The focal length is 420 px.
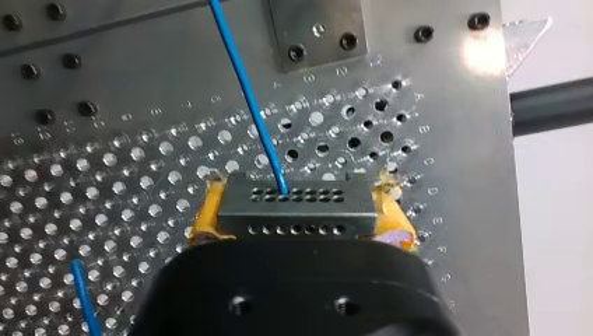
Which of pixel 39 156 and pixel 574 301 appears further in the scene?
pixel 574 301

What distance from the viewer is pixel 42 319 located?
0.32 m

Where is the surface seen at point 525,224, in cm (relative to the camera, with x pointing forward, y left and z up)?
(29.7, -16.3, -3.7)

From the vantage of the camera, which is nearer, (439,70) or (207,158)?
(439,70)

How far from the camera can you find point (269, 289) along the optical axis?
0.08m

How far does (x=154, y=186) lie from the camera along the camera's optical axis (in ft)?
0.93

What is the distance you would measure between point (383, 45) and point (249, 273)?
0.654 ft

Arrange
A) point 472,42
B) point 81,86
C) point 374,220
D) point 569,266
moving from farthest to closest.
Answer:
point 569,266 > point 81,86 > point 472,42 > point 374,220

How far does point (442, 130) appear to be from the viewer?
0.25 m

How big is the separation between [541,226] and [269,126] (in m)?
0.20

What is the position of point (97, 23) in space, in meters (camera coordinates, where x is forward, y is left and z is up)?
(0.259, 0.122, 0.092)

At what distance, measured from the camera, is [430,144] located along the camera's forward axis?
0.26 m

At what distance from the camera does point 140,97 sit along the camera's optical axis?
0.27m

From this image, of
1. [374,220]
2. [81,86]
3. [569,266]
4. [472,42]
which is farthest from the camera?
[569,266]

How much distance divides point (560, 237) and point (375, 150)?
154 mm

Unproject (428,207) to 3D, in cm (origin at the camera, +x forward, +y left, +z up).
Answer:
(26.7, -8.5, -2.2)

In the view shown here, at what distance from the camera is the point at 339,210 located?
114 millimetres

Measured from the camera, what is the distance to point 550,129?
27.6 cm

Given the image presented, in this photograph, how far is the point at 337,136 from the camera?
0.858 ft

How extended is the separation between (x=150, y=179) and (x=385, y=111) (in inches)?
6.31

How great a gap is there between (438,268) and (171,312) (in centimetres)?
23.8

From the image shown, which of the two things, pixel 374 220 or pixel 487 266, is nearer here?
pixel 374 220

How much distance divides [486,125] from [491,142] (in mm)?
11
